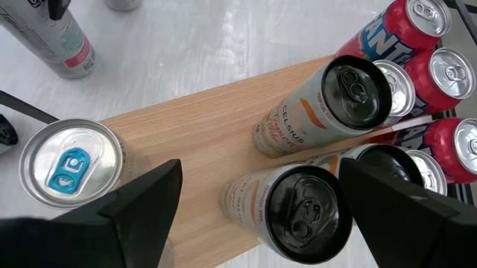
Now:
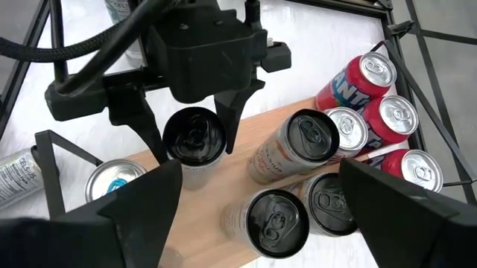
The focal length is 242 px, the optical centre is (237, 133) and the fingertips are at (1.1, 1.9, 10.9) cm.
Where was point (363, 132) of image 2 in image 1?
[408, 94]
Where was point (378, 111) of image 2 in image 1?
[427, 67]
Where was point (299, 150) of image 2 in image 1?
[337, 113]
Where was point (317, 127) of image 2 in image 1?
[362, 82]
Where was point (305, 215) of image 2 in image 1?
[345, 203]
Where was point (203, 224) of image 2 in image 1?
[198, 203]
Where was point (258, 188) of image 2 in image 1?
[268, 163]
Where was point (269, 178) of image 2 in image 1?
[281, 150]
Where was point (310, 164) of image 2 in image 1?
[351, 132]
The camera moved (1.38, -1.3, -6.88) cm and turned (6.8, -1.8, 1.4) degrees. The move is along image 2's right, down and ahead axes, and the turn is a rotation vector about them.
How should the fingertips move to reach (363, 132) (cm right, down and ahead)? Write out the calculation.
In image 1: (408, 94)
Lens distortion: small
Corrected for the turn = (408, 94) rotated by (-6.8, 1.8, -1.4) degrees = (417, 118)
Shift in x = 417 - 363 = 54 px
Pixels from centre = 417 - 237 = 180 px
Depth = (focal length * move right - pixels from centre * move ahead) / shift = (242 * 1.38 - 180 * (-6.88)) / 54 = (333.96 - (-1238.4)) / 54 = 1572.36 / 54 = 29.1 cm
Right of the camera ≈ 15.3 cm
Down from the camera ≈ -0.1 cm
Offset = (right, down, depth) - fingertips = (15.3, -0.1, 29.1) - (1.1, 1.9, 10.9) = (14.2, -2.0, 18.2) cm
Would the fingertips close on that exact spot? no
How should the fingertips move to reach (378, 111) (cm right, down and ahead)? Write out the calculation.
In image 1: (427, 67)
Lens distortion: small
Corrected for the turn = (427, 67) rotated by (-6.8, 1.8, -1.4) degrees = (433, 91)
Shift in x = 433 - 378 = 55 px
Pixels from centre = 433 - 237 = 196 px
Depth = (focal length * move right - pixels from centre * move ahead) / shift = (242 * 1.38 - 196 * (-6.88)) / 55 = (333.96 - (-1348.48)) / 55 = 1682.44 / 55 = 30.6 cm
Right of the camera ≈ 18.1 cm
Down from the camera ≈ -2.9 cm
Offset = (right, down, depth) - fingertips = (18.1, -2.9, 30.6) - (1.1, 1.9, 10.9) = (17.0, -4.8, 19.7) cm
Would the fingertips close on that exact spot? no
